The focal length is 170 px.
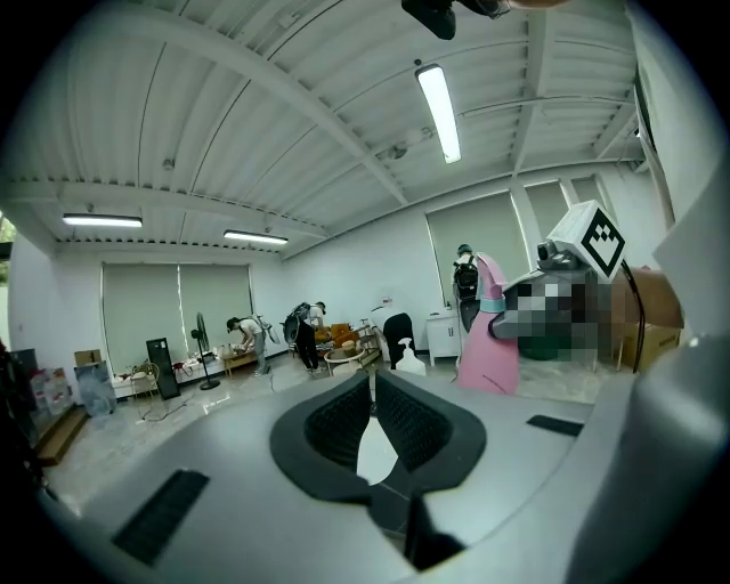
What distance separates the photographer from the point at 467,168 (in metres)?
2.136

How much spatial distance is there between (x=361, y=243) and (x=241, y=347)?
3.244 metres

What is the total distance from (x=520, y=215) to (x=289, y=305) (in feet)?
18.944

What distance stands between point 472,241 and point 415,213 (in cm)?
113.8

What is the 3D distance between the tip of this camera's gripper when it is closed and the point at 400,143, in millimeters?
1906

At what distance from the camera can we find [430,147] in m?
1.713

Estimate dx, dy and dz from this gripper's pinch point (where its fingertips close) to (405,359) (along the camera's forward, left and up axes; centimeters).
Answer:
(46.8, -12.7, -20.0)

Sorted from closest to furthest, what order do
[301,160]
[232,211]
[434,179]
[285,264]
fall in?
[301,160] → [232,211] → [434,179] → [285,264]

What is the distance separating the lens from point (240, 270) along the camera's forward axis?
375.1 centimetres

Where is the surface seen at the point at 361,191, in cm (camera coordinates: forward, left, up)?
(254.3, 10.4, 157.7)

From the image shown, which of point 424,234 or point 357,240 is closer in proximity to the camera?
point 424,234

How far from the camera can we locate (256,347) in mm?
2951

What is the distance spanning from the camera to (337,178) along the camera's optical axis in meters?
2.123

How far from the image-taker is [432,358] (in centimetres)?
244.2

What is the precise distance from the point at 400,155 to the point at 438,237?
70.87 inches

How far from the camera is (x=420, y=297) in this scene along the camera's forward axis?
3.005 meters

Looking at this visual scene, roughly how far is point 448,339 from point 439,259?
1.392 metres

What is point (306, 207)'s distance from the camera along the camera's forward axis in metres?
2.685

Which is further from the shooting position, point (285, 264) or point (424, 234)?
point (285, 264)

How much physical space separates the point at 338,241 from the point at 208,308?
333.9 centimetres

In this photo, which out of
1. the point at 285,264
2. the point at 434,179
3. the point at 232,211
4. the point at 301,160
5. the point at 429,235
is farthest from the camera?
the point at 285,264

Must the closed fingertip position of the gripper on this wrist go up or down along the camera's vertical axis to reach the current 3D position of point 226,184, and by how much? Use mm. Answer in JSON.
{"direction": "up", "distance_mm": 1373}

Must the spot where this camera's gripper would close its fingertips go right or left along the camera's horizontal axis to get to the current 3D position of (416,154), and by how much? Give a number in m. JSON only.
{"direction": "right", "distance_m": 0.628}

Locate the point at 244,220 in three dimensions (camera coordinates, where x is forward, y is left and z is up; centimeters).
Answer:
(221.3, 188.8, 105.2)

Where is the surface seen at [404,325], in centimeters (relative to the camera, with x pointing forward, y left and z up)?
(231.1, -50.9, -50.8)

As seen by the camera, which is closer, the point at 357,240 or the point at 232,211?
the point at 232,211

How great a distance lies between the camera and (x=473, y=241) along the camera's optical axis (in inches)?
102.99
